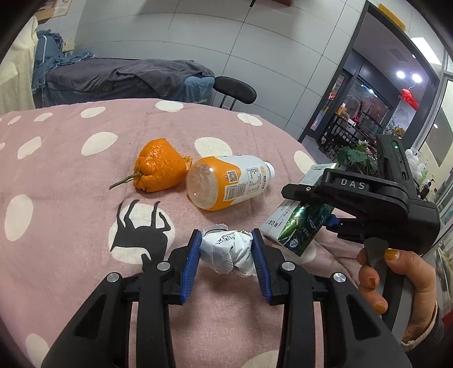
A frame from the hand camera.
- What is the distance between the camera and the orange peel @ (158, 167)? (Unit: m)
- Approx. 0.176 metres.
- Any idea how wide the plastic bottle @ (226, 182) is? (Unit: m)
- Approx. 0.057 metres.
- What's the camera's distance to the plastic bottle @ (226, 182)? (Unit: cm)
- Approx. 17.4 centimetres.
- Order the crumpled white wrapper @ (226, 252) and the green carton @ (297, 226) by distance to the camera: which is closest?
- The crumpled white wrapper.
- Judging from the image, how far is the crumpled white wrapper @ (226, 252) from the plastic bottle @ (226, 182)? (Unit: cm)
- Approx. 7.9 centimetres.
